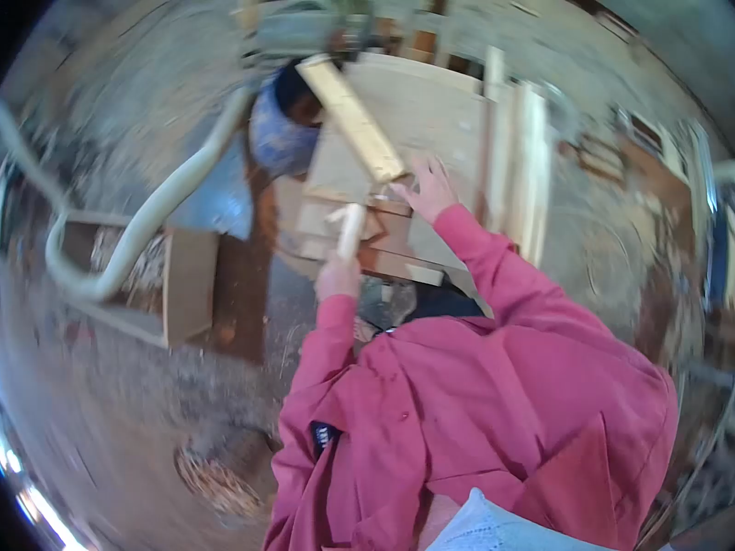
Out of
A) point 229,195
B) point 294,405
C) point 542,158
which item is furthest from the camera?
point 229,195

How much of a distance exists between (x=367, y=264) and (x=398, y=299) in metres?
0.911

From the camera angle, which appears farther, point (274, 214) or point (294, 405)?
point (274, 214)

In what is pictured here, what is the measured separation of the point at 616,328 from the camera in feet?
4.521

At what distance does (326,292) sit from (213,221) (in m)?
1.159

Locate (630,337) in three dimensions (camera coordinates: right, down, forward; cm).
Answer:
(191.5, 46.0, 136.5)

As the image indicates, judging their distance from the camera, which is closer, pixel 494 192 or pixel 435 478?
pixel 435 478

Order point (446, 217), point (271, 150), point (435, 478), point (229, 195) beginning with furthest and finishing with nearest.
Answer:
point (229, 195), point (271, 150), point (446, 217), point (435, 478)

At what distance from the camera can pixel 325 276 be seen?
605 mm

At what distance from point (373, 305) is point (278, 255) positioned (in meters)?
0.595

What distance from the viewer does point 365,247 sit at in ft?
2.169

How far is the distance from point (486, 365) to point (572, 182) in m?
1.791

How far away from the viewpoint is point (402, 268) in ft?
2.243

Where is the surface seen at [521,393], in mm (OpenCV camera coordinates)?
(128, 101, 199)

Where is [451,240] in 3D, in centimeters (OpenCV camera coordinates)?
(14.6, -6.2, 47.7)

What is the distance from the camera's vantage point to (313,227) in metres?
0.632

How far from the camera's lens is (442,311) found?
0.655 metres

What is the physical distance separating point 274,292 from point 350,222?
104.1 cm

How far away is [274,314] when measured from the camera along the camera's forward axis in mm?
1496

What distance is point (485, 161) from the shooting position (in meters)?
0.609

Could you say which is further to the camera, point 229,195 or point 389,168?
point 229,195

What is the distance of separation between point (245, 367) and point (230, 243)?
2.436ft

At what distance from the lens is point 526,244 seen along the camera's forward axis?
0.591 meters
